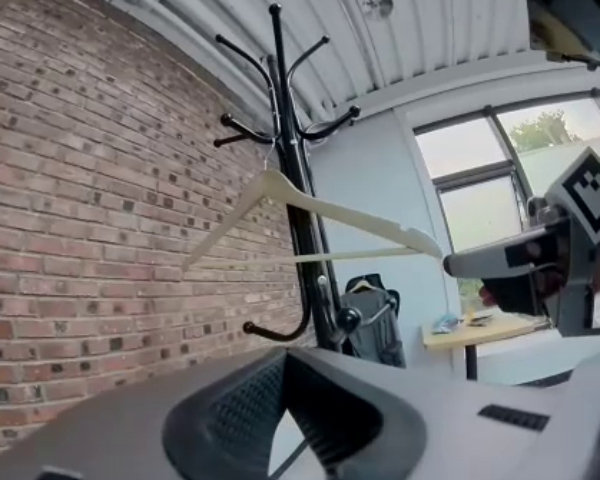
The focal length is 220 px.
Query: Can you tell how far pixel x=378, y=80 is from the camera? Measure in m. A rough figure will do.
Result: 1.8 m
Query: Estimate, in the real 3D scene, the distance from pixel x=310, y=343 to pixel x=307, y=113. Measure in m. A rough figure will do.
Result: 2.0 m
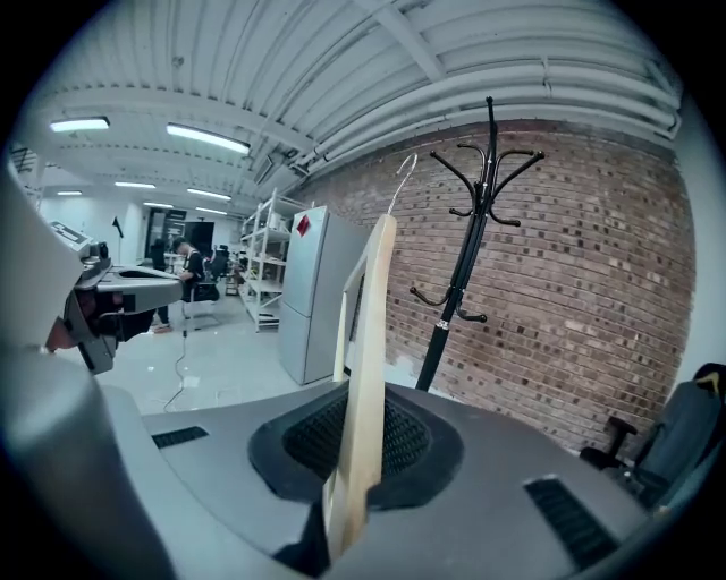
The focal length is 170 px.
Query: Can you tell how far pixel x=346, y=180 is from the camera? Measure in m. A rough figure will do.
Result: 2.0 m
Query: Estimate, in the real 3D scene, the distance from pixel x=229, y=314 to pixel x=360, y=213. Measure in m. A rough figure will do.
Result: 2.6 m
